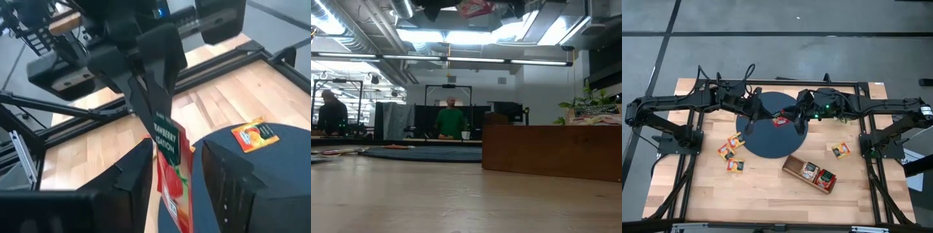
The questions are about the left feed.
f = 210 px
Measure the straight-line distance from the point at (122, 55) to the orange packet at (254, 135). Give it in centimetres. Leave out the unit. 38.8
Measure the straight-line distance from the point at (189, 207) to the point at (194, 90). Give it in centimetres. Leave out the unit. 51.6
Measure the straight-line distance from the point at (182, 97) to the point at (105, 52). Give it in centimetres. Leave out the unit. 46.2
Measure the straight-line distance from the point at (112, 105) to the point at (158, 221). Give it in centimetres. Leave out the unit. 37.4
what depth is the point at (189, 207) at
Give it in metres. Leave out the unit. 0.121
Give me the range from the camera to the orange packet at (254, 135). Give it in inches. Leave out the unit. 17.8
